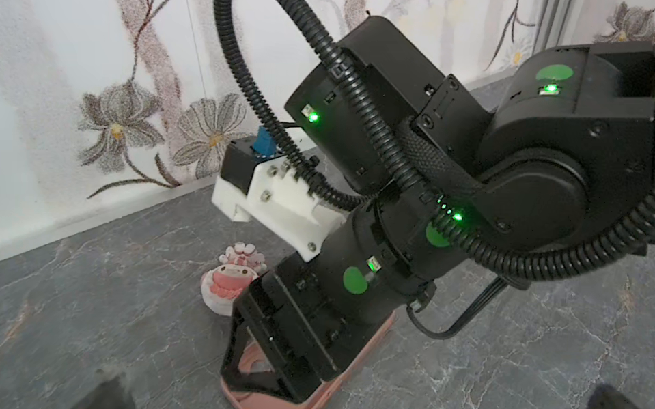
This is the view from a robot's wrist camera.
[request] Measure how much further back the surface at (143, 190) is relative to the surface at (649, 58).
[reply] Roughly 39.3cm
[request] distance from camera to the surface at (438, 265)?
[reply] Roughly 23.6cm
[request] What depth does the camera see the surface at (60, 1) at?
[reply] Roughly 41.2cm
[request] What distance is the surface at (50, 281) from the camera at?
[reply] Roughly 46.3cm
